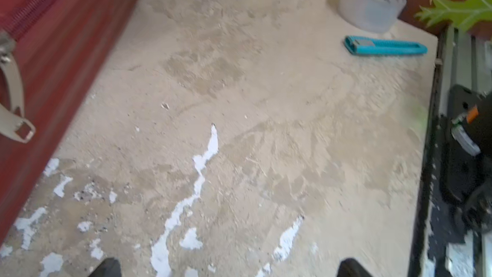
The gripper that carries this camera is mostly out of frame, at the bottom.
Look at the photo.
The distance separating the teal cutter at (x=385, y=46) from the fingertips is 43 cm.
